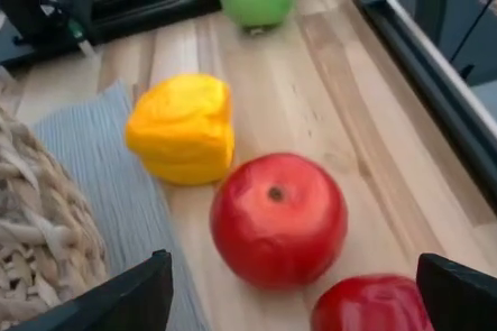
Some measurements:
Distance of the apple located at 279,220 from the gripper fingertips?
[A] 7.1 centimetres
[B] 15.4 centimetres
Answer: [A]
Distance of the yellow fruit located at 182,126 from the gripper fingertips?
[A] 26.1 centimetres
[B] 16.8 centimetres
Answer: [B]
